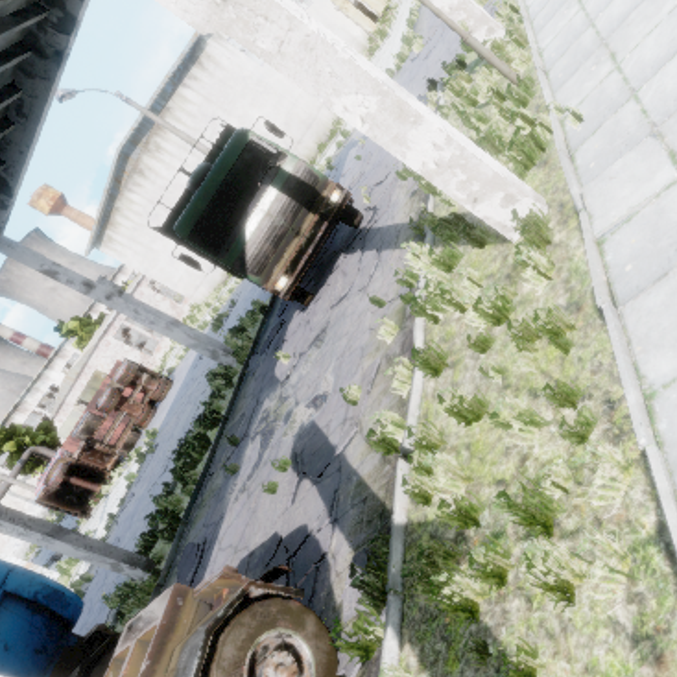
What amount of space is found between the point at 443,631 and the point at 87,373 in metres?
50.4

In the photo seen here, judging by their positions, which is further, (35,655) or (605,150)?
(35,655)

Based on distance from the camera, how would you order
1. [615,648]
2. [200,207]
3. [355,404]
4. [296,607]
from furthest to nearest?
[200,207] → [355,404] → [296,607] → [615,648]

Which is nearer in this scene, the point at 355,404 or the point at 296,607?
the point at 296,607

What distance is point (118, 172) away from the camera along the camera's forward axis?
1403 inches

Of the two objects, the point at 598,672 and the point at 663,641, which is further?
the point at 598,672

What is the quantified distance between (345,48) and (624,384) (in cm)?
439

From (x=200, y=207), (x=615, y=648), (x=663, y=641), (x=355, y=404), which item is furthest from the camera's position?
(x=200, y=207)

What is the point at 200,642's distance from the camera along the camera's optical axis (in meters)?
5.51

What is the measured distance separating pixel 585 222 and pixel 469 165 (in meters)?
1.56

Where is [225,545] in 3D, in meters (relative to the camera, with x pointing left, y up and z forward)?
(1.91, -3.64, 11.32)

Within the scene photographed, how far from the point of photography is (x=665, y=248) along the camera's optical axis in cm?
466

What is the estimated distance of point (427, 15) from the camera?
24882 mm

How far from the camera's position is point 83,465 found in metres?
34.3

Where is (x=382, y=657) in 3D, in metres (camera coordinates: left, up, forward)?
(-0.42, -2.71, 5.29)

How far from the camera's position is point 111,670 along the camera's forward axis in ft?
22.7

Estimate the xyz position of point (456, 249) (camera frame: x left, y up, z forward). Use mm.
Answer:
(-1733, 1301, 8282)

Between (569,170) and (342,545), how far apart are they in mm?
5198

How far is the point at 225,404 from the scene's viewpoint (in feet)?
59.9

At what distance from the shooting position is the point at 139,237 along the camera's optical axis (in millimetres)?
38736

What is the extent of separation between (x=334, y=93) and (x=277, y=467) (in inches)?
241

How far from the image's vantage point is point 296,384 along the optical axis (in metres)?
12.7

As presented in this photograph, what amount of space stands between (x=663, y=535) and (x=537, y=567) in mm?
854
